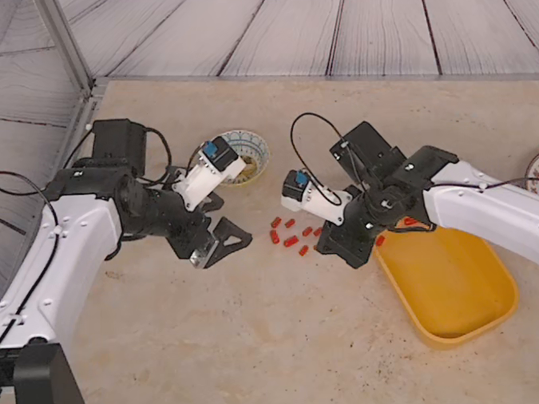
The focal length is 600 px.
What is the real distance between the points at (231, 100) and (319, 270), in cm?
41.7
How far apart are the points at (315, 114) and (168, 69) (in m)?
0.63
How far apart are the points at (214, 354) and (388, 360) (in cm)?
25.3
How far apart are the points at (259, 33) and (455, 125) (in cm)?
42.3
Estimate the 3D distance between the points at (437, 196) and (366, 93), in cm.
60.2
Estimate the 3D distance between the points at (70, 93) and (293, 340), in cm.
71.9
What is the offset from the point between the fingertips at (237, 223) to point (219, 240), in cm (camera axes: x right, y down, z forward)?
-0.6, 0.5, -9.7
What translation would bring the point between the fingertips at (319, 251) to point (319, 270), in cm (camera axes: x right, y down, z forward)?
-0.4, 4.9, 8.7
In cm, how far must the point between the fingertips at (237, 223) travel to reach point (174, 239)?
10.3
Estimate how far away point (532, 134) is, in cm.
114.5
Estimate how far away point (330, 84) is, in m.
1.25
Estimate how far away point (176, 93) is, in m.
1.23
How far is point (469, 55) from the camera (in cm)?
123.5
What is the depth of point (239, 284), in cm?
94.9
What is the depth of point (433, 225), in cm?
66.1
